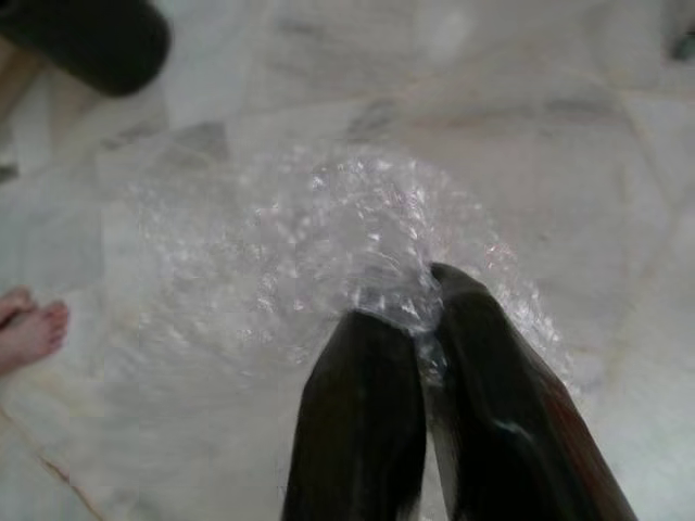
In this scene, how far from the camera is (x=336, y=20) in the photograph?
86.3 centimetres

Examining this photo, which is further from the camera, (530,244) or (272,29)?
(272,29)

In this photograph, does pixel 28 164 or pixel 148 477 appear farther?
pixel 28 164

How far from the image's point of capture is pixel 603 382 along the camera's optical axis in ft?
1.907

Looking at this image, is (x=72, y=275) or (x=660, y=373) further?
(x=72, y=275)

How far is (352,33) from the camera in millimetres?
850

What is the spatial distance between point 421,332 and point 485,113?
31.45 inches

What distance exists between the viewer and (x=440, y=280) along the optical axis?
82 millimetres

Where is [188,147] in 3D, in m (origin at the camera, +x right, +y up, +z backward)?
(-0.328, 0.226, -0.896)

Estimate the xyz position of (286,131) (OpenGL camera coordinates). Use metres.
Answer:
(-0.121, 0.240, -0.841)

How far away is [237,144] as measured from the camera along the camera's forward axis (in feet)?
2.826

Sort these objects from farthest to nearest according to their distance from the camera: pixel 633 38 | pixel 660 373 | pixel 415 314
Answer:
1. pixel 633 38
2. pixel 660 373
3. pixel 415 314

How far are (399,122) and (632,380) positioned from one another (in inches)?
21.37

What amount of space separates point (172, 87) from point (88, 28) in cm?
17.6

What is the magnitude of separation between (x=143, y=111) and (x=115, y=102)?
9.3 centimetres

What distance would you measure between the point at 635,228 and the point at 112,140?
1.011 metres

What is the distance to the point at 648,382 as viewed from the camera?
56.6 centimetres

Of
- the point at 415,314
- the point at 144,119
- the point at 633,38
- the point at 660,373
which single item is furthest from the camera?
the point at 144,119

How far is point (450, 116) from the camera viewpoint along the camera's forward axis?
79.6 centimetres

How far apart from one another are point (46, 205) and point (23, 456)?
1.733 feet

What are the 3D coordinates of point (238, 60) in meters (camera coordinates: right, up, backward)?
(-0.229, 0.407, -0.904)

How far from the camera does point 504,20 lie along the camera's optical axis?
819 millimetres

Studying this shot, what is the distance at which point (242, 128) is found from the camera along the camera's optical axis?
2.842 ft
